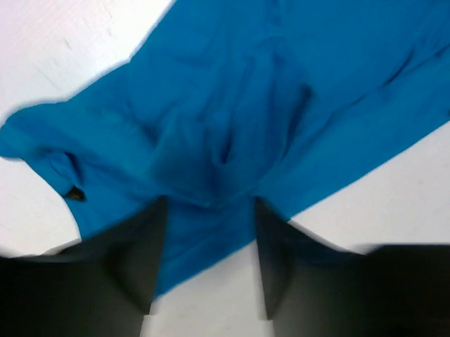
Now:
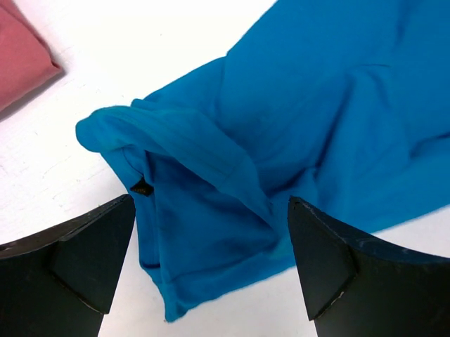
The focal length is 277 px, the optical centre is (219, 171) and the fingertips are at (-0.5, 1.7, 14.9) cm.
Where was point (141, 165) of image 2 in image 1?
[67, 170]
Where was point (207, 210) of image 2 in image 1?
[140, 207]
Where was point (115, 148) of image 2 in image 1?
[38, 156]
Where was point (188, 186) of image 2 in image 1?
[118, 185]
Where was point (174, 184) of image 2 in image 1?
[103, 185]
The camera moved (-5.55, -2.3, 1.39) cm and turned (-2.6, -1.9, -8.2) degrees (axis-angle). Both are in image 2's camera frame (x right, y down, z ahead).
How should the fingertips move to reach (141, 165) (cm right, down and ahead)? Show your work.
In image 1: (67, 170)
Lens distortion: small
With the camera's turn undone = (67, 170) rotated by (2.6, 1.9, 8.2) degrees = (81, 137)
Shift in x = 81 - 141 = -60 px
Pixels from centre = 81 - 219 = -138 px
Depth = (focal length · move right - pixels from centre · move ahead) / shift = (277 · (-5.55) - (-138) · 1.39) / (-60) = (-1537.35 - (-191.82)) / (-60) = -1345.53 / (-60) = 22.4 cm
Right of the camera = (x - centre x) · depth / focal length = (141 - 219) · 22.4 / 277 = -6.3 cm
Down from the camera = (y - centre y) · depth / focal length = (165 - 171) · 22.4 / 277 = -0.5 cm
From the fingertips = (right, down, depth) - fingertips = (-6.3, -0.5, 22.4) - (-0.5, 1.7, 14.9) = (-5.8, -2.2, 7.5) cm
Would the fingertips close on that exact spot? no
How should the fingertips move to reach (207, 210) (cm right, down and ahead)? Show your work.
In image 1: (140, 207)
Lens distortion: small
With the camera's turn undone = (140, 207) rotated by (2.6, 1.9, 8.2) degrees = (147, 183)
Shift in x = 147 - 207 = -60 px
Pixels from centre = 147 - 219 = -72 px
Depth = (focal length · move right - pixels from centre · move ahead) / shift = (277 · (-5.55) - (-72) · 1.39) / (-60) = (-1537.35 - (-100.08)) / (-60) = -1437.27 / (-60) = 24.0 cm
Right of the camera = (x - centre x) · depth / focal length = (207 - 219) · 24.0 / 277 = -1.0 cm
Down from the camera = (y - centre y) · depth / focal length = (210 - 171) · 24.0 / 277 = 3.4 cm
From the fingertips = (right, down, depth) - fingertips = (-1.0, 3.4, 24.0) - (-0.5, 1.7, 14.9) = (-0.5, 1.7, 9.1) cm
Would the fingertips close on that exact spot? no
